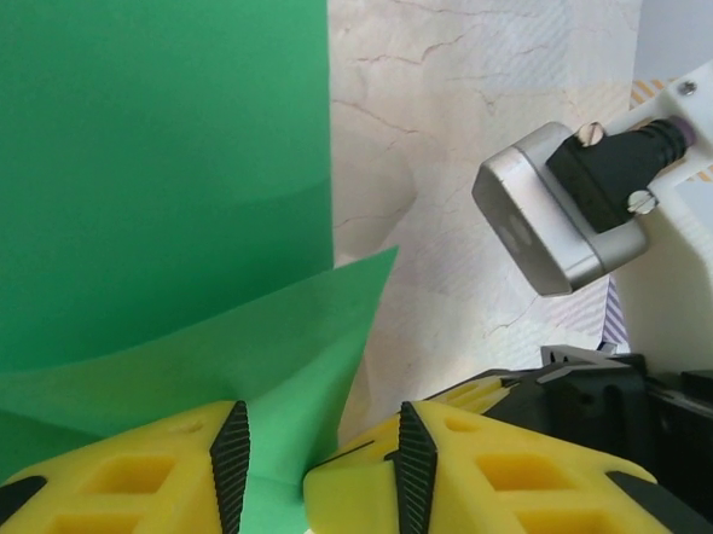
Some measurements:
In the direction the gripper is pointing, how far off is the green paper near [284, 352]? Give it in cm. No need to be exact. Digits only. 3
